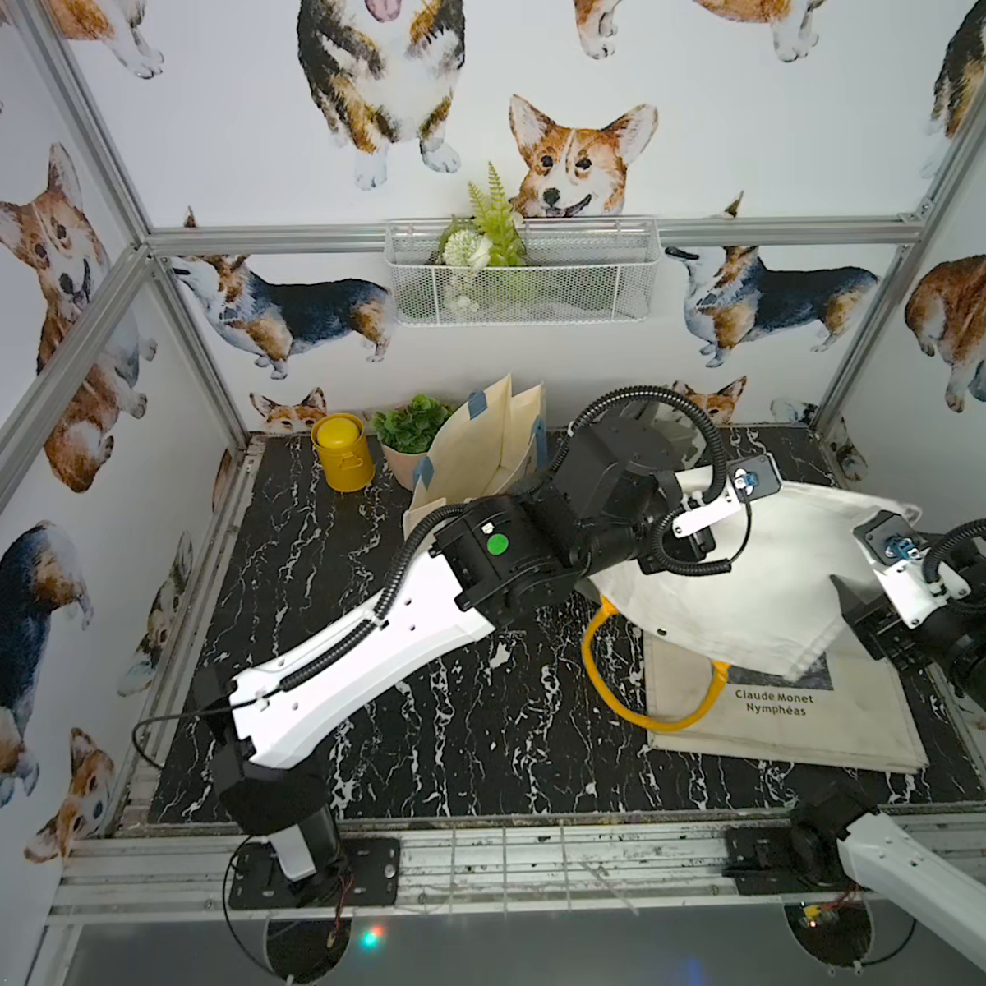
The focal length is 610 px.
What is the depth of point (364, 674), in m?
0.41
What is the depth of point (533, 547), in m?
0.42
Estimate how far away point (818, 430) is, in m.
1.27
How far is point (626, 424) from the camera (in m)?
0.44
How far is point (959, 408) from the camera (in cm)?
92.3
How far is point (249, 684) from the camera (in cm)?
45.7
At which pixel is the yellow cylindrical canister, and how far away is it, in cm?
(346, 458), 108.1 cm
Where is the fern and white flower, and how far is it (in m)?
(473, 244), 0.840 m
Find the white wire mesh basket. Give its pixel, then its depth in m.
(572, 272), 0.863 m
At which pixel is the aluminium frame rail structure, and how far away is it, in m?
(634, 880), 0.754 m
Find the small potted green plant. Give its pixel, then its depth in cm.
(406, 435), 104.5 cm
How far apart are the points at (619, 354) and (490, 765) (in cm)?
73.9
